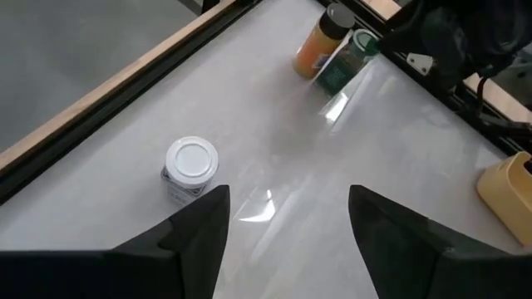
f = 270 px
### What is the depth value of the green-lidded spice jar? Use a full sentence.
Measured from the camera, the green-lidded spice jar is 371 mm away.

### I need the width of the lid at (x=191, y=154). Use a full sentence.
Edge to edge, the lid at (x=191, y=154) spans 43 mm.

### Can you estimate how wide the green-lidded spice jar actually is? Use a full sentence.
The estimated width of the green-lidded spice jar is 40 mm.

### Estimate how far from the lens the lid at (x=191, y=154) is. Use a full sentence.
The scene depth at the lid at (x=191, y=154) is 235 mm.

